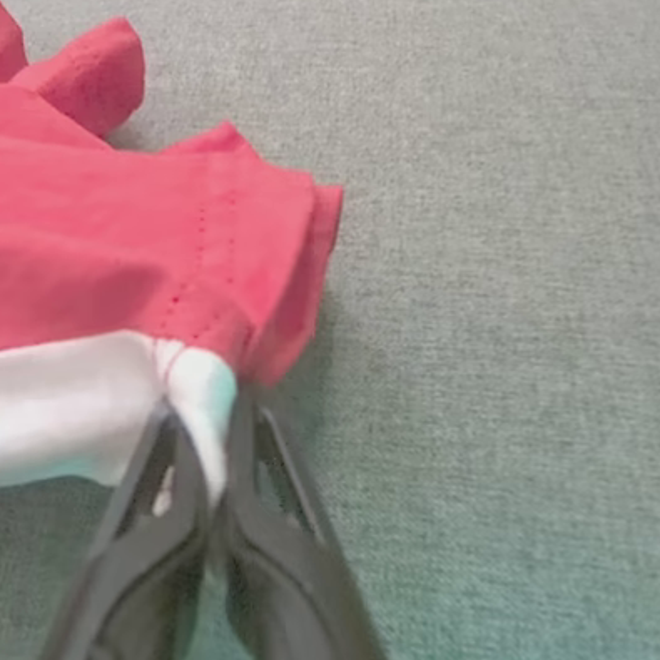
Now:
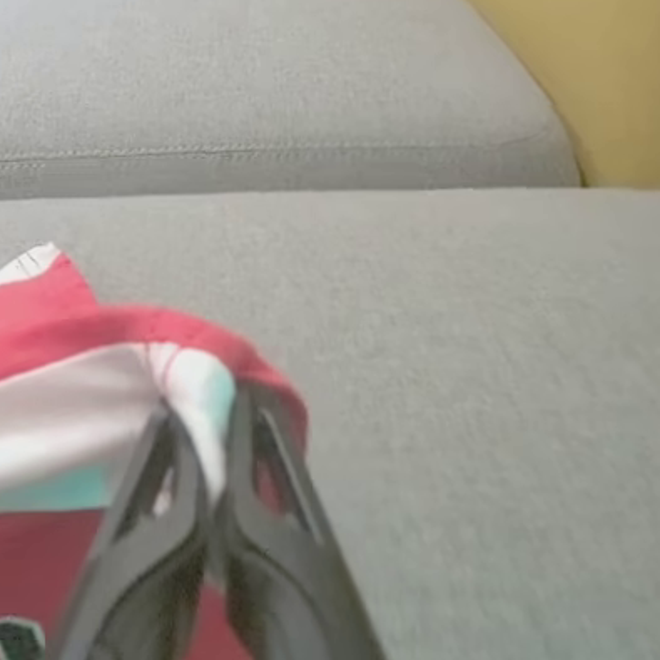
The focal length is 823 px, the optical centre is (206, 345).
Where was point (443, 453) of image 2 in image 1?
out of view
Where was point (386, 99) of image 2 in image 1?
out of view
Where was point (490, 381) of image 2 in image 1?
out of view
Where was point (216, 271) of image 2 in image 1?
out of view
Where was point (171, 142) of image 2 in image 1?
out of view
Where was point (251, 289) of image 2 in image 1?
out of view
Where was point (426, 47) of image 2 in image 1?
out of view
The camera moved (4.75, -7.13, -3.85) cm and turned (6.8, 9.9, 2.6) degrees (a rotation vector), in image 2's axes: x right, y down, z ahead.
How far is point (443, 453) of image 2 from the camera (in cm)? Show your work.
Same point in image 1: out of view, so can't triangulate
Depth ≈ 27.1 cm
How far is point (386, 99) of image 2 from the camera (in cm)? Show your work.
Same point in image 1: out of view, so can't triangulate
Depth ≈ 60.7 cm
